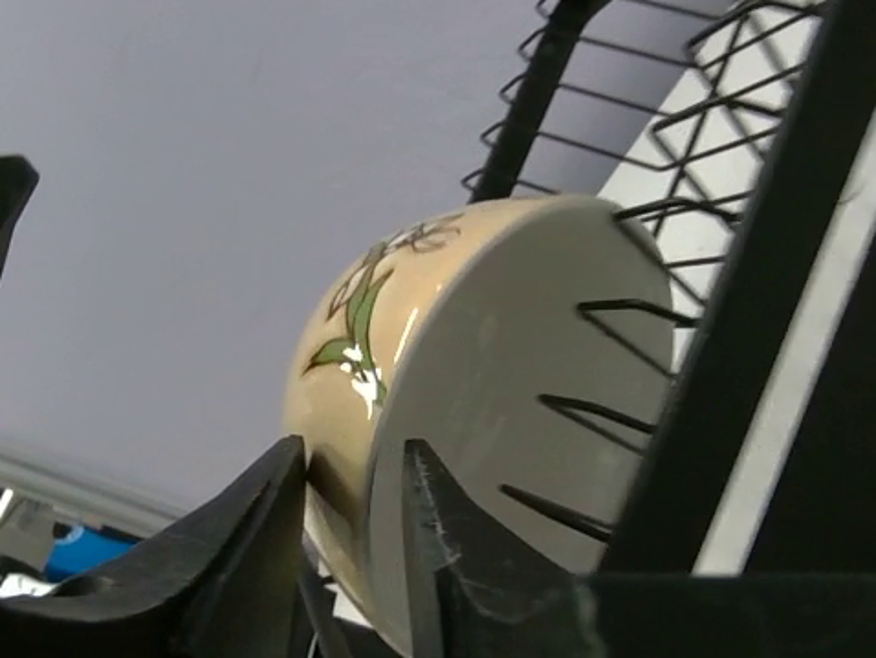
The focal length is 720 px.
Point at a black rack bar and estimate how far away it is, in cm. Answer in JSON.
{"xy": [682, 477], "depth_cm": 13.6}
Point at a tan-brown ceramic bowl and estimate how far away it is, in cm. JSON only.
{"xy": [438, 339], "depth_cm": 15.2}
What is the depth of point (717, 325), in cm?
13.7
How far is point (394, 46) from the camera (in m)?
0.524
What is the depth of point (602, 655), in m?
0.031
